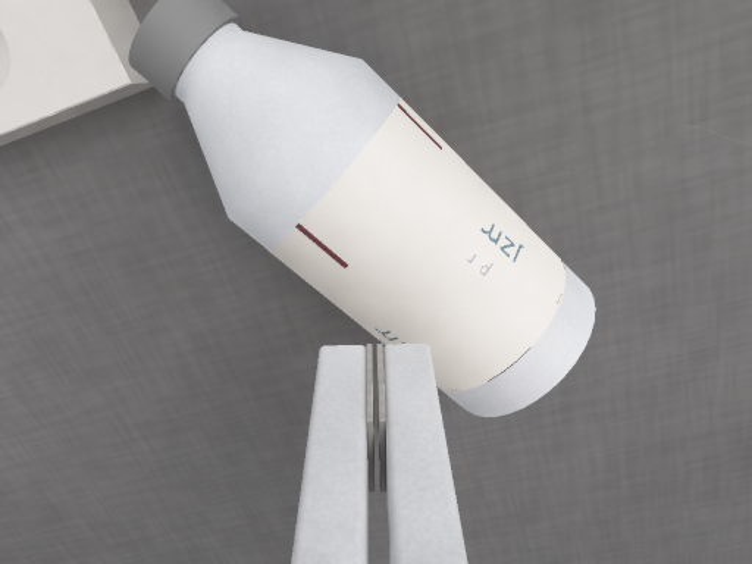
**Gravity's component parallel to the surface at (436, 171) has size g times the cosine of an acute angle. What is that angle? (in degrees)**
37

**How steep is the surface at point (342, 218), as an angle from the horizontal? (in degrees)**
0

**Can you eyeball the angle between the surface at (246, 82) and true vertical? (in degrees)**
54

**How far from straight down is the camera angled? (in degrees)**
24

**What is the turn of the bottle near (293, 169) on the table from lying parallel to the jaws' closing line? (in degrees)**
44

